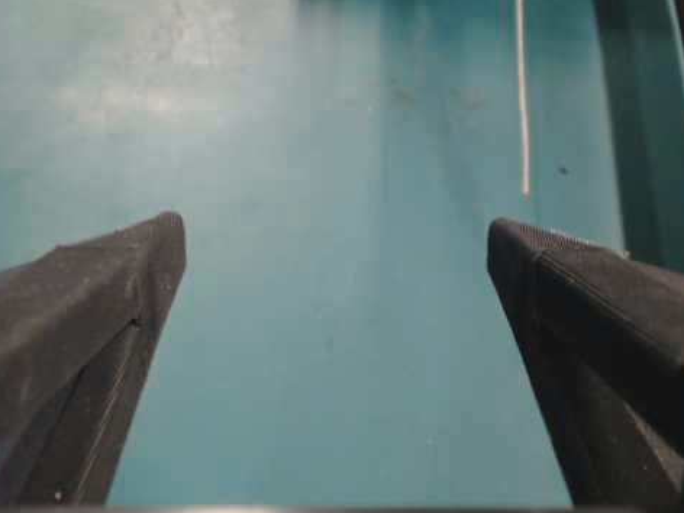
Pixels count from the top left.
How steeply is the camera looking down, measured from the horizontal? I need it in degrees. Around 56 degrees
